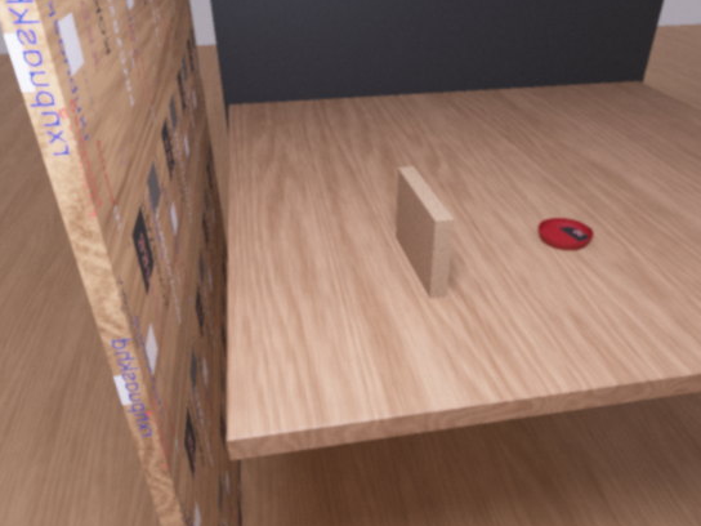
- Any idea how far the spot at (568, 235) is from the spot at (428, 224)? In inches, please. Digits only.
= 10
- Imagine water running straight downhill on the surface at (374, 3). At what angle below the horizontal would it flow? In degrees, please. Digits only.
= 90
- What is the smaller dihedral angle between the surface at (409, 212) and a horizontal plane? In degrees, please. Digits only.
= 90
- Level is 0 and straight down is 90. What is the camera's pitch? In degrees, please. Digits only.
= 32
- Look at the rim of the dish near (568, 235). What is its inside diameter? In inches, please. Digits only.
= 3
